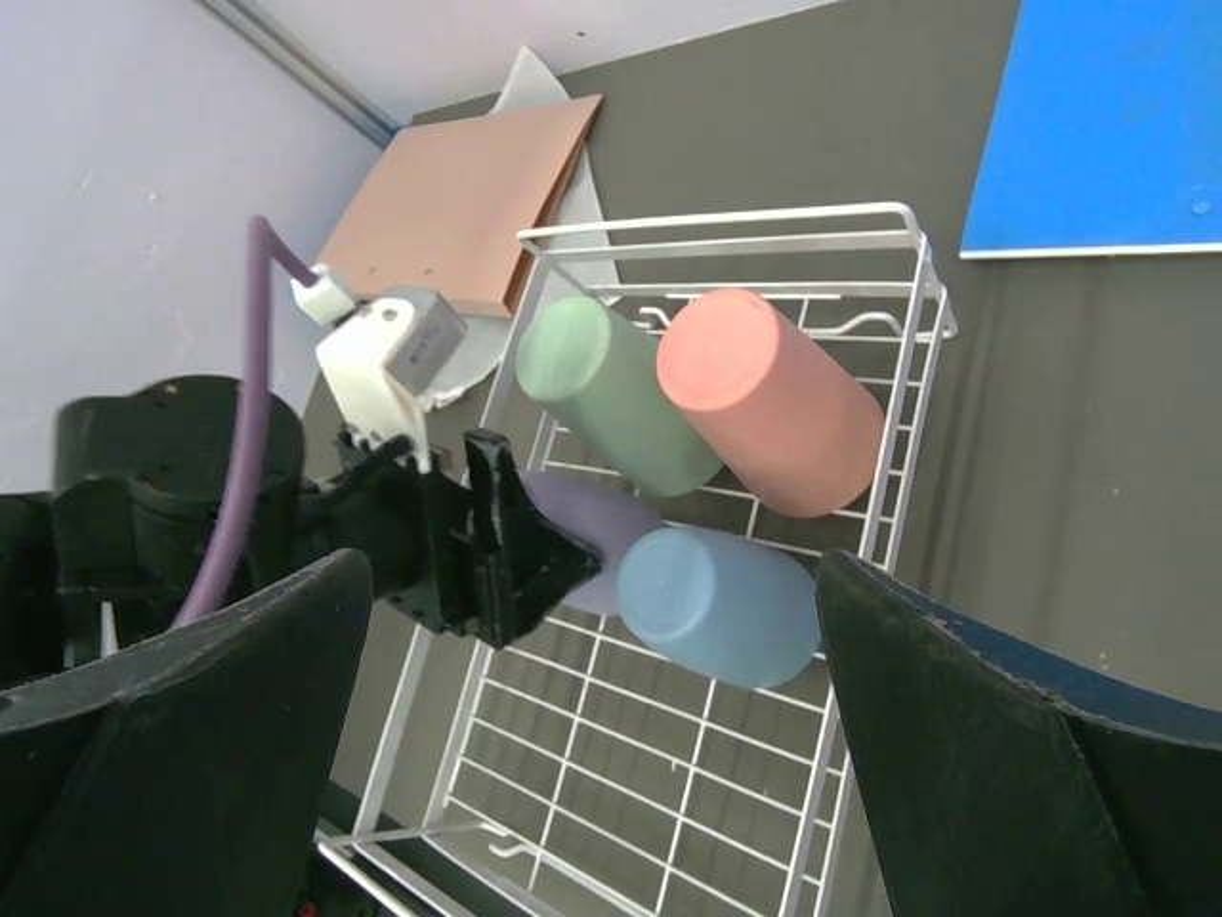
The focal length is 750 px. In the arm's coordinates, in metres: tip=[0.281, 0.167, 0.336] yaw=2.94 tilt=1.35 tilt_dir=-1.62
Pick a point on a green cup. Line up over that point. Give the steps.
Green cup: pixel (587, 363)
Spot straight below the gripper: (927, 718)
Gap right in the image ≈ -0.099 m
Gap up in the image ≈ 0.156 m
Image right, in the arm's axes = (cos(yaw), sin(yaw)) = (cos(2.94), sin(2.94)) = (-0.980, 0.200)
Image up, in the arm's axes = (-sin(yaw), cos(yaw)) = (-0.200, -0.980)
Move = gap right × image right + gap up × image up = -0.099 × (-0.980, 0.200) + 0.156 × (-0.200, -0.980) = (0.066, -0.173) m
Target = tip + move = (0.281, 0.167) + (0.066, -0.173) = (0.347, -0.006) m
Length of the move = √(0.066² + (-0.173)²) = 0.185 m
Already lined up (within 0.02 m)? 0.185 ≥ 0.02, so no
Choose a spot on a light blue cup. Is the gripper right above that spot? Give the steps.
Light blue cup: pixel (718, 602)
Spot straight below the gripper: (927, 718)
Gap right in the image ≈ -0.052 m
Gap up in the image ≈ 0.037 m
Image right, in the arm's axes = (cos(yaw), sin(yaw)) = (cos(2.94), sin(2.94)) = (-0.980, 0.200)
Image up, in the arm's axes = (-sin(yaw), cos(yaw)) = (-0.200, -0.980)
Move = gap right × image right + gap up × image up = -0.052 × (-0.980, 0.200) + 0.037 × (-0.200, -0.980) = (0.044, -0.047) m
Target = tip + move = (0.281, 0.167) + (0.044, -0.047) = (0.325, 0.120) m
Length of the move = √(0.044² + (-0.047)²) = 0.064 m
Lined up (within 0.02 m)? 0.064 ≥ 0.02, so no
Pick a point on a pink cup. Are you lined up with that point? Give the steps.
Pink cup: pixel (778, 409)
Spot straight below the gripper: (927, 718)
Gap right in the image ≈ -0.014 m
Gap up in the image ≈ 0.118 m
Image right, in the arm's axes = (cos(yaw), sin(yaw)) = (cos(2.94), sin(2.94)) = (-0.980, 0.200)
Image up, in the arm's axes = (-sin(yaw), cos(yaw)) = (-0.200, -0.980)
Move = gap right × image right + gap up × image up = -0.014 × (-0.980, 0.200) + 0.118 × (-0.200, -0.980) = (-0.010, -0.118) m
Target = tip + move = (0.281, 0.167) + (-0.010, -0.118) = (0.271, 0.049) m
Length of the move = √((-0.010)² + (-0.118)²) = 0.118 m
Lined up (within 0.02 m)? 0.118 ≥ 0.02, so no
